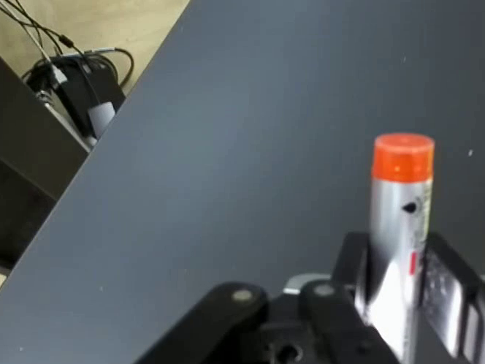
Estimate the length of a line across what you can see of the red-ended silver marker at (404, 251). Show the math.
True size ≈ 1.5 cm
Opposite edges: (370, 248), (423, 254)
Size in the image = √((423 - 370)² + (254 - 248)²) = 53 px
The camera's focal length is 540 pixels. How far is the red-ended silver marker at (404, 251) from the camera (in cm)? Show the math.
Depth = focal length · true size / size in the image = 540 · 1.5 / 53 = 15.3 cm
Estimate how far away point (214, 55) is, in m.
0.35
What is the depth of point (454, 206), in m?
0.32
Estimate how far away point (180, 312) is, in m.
0.30
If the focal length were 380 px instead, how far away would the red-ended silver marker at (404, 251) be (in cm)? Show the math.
Depth = focal length · true size / size in the image = 380 · 1.5 / 53 = 10.8 cm
